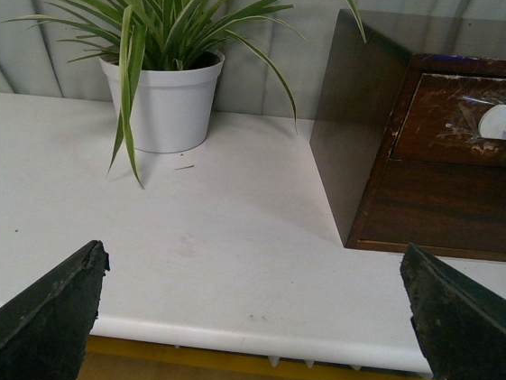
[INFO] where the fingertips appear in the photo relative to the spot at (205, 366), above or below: above
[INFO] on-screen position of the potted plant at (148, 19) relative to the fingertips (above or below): above
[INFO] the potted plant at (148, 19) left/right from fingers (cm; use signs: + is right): -9.7
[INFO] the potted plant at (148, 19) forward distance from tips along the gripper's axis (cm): 42.6
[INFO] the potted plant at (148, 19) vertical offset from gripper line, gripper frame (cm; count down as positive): -2.4
